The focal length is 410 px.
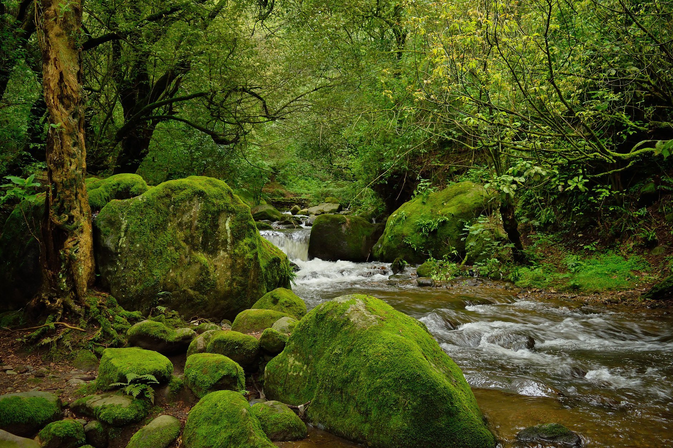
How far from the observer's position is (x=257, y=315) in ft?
19.2

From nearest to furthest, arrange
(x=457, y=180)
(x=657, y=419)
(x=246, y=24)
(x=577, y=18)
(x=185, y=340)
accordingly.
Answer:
(x=657, y=419) < (x=185, y=340) < (x=577, y=18) < (x=246, y=24) < (x=457, y=180)

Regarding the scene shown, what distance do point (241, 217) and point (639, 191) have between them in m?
9.02

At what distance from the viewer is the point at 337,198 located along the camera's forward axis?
23540 mm

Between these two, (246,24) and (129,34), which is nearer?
(129,34)

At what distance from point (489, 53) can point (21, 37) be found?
7734mm

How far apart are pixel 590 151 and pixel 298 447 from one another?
6.70m

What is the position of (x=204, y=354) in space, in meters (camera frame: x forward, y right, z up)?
(4.42, -1.41, -1.40)

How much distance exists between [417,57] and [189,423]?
917cm

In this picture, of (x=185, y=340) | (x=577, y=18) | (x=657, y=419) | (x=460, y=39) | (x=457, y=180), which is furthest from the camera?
(x=457, y=180)

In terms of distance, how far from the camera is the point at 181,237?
6.39 m

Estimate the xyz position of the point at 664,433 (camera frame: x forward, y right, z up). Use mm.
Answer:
(3734, 2936, -1880)

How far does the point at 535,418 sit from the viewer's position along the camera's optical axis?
13.1ft

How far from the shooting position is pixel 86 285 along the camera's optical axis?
5.42 m

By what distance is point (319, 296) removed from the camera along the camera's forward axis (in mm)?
9832

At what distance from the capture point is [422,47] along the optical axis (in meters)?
8.53

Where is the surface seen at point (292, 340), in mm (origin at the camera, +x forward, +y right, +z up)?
(4516, -483, -1271)

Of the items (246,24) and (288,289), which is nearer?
(288,289)

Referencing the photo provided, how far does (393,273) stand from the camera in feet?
39.7

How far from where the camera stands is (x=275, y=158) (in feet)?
57.0

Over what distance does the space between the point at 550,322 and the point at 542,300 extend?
61.6 inches

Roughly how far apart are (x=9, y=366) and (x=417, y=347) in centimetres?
435

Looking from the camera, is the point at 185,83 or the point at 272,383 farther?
the point at 185,83
